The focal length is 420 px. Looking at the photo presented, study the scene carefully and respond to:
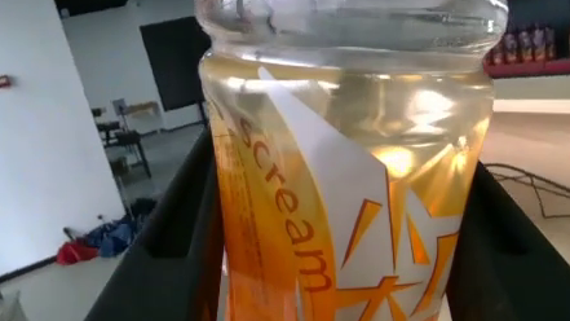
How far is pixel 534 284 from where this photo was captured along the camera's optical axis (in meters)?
0.07

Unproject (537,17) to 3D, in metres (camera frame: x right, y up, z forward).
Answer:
(1.237, 0.701, 1.993)

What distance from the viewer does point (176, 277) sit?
2.96 inches

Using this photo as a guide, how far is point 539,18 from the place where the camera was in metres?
1.98

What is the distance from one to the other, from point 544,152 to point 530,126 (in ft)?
0.16

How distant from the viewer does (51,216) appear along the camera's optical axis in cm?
307.6

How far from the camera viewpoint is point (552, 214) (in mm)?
608

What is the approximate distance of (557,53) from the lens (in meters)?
1.92

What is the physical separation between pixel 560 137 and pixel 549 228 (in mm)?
167

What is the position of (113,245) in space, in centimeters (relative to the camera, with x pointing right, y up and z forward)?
(-125.6, -61.8, 311.7)

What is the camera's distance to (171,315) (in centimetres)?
6.9

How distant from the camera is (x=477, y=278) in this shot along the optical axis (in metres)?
0.08

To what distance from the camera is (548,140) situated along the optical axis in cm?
67.7

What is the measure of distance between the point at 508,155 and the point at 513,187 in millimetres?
76

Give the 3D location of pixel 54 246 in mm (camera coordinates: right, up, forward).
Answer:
(-1673, -625, 3103)
